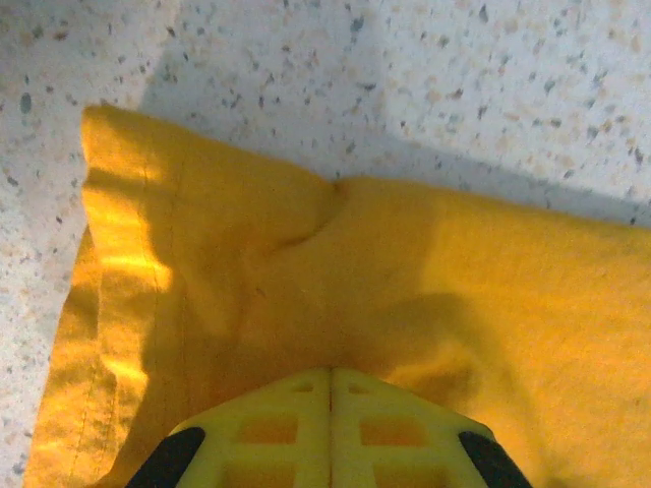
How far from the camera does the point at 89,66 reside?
11.0 centimetres

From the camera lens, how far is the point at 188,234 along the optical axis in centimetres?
9.1

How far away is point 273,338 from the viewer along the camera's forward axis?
0.311 ft

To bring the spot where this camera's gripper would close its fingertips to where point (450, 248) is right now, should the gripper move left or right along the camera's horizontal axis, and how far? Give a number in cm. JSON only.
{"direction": "right", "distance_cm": 2.8}

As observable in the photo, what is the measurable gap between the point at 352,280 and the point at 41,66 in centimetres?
10.6

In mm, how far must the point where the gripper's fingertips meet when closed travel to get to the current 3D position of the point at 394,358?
17

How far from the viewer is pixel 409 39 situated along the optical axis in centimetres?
10.6

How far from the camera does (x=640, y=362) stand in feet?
0.326

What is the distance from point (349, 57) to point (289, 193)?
4.3 centimetres

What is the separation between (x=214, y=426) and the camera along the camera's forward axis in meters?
0.064

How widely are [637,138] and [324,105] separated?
0.084 meters

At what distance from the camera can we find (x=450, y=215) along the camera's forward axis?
93 mm

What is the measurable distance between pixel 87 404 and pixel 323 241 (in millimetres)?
83

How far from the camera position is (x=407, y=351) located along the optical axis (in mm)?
92

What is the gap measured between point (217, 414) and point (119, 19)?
10.7 cm

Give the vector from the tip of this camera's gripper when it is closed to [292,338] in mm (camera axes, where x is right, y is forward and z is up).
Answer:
(-9, 1, 12)

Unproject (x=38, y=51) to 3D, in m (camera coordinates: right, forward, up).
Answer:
(-0.081, 0.110, 0.054)

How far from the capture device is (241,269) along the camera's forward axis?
0.096 m

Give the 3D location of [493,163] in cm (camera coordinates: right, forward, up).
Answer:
(4.6, 10.7, 2.2)

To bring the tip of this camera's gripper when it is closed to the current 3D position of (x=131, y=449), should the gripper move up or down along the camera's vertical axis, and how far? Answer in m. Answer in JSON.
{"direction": "down", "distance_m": 0.018}

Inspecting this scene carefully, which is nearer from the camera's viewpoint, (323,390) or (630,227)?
(323,390)

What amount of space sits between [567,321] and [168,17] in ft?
0.435

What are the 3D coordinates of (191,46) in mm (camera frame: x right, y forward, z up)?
(-37, 108, 54)

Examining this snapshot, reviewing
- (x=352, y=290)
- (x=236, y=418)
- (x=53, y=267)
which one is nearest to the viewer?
(x=236, y=418)

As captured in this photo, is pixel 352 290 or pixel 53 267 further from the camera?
pixel 53 267

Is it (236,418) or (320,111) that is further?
(320,111)

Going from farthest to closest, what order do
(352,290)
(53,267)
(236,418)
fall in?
(53,267), (352,290), (236,418)
